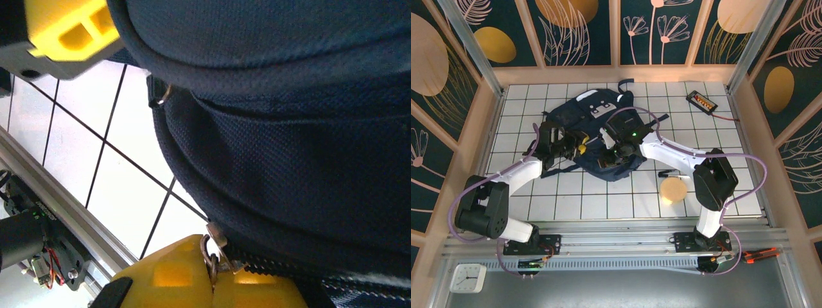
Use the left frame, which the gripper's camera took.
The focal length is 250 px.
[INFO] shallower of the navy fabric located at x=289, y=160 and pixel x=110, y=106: navy fabric located at x=289, y=160
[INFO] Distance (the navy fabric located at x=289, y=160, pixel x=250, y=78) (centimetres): 2.4
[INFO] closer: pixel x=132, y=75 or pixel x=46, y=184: pixel x=132, y=75
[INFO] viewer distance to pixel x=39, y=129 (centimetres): 34.5
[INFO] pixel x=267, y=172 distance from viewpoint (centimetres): 7.1
